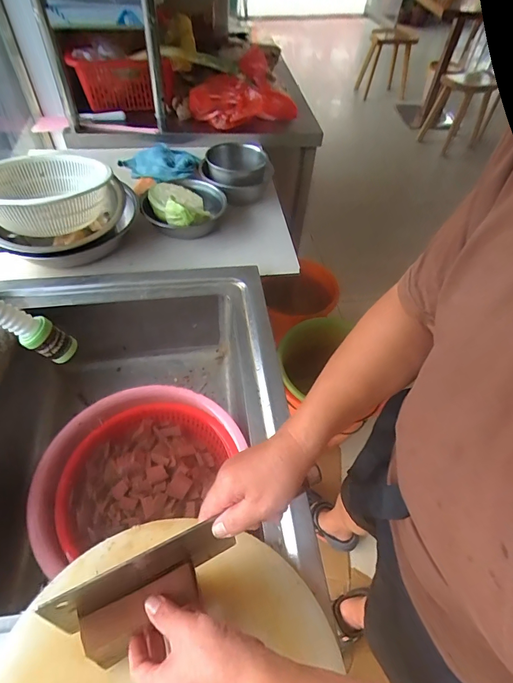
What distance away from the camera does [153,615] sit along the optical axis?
0.373 m

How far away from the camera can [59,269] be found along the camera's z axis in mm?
795

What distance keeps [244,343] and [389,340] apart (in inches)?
13.53

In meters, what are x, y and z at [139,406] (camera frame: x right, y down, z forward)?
(-0.217, 0.121, 0.721)

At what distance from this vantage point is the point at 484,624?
0.297 m

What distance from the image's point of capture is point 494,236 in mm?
258

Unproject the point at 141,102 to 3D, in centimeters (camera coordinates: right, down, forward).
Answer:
(-35.1, -72.8, 118.3)

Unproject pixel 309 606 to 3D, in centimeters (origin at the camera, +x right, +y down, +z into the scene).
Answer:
(6.3, 31.3, 45.7)

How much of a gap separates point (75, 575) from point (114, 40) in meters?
1.335

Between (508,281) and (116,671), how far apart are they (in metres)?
0.511

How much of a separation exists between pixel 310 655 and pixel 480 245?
0.455 metres

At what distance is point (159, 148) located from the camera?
1.097 meters

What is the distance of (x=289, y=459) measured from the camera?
0.366 metres

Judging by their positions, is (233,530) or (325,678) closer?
(325,678)

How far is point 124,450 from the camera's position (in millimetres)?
695

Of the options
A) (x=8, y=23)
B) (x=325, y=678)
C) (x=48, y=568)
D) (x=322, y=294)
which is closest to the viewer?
(x=325, y=678)

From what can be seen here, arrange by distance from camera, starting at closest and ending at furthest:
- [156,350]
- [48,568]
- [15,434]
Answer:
[48,568], [15,434], [156,350]

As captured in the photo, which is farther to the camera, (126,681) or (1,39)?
(1,39)

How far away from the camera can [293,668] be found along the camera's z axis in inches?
12.15

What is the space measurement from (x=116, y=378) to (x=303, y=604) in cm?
59.3

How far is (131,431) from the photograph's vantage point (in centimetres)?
70.5

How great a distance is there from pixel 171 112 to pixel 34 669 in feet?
4.215

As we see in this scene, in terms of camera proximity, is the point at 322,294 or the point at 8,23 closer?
the point at 8,23
